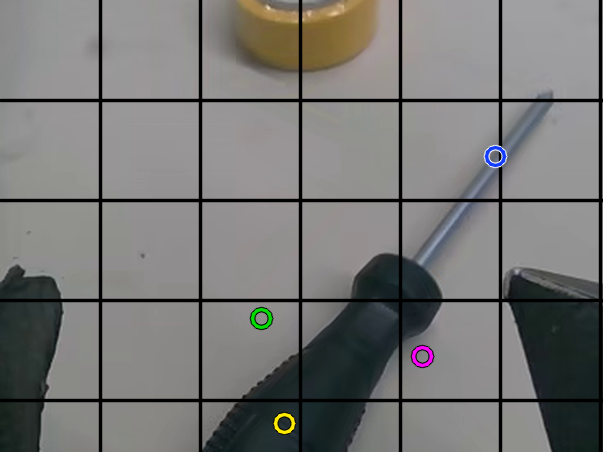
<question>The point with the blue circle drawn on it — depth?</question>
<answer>0.179 m</answer>
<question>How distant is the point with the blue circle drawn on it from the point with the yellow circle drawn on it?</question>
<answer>0.096 m</answer>
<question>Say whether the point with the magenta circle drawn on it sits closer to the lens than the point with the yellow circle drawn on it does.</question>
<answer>nope</answer>
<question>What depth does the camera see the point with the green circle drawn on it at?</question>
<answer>0.154 m</answer>
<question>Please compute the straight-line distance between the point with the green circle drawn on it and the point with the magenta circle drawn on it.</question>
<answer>0.038 m</answer>
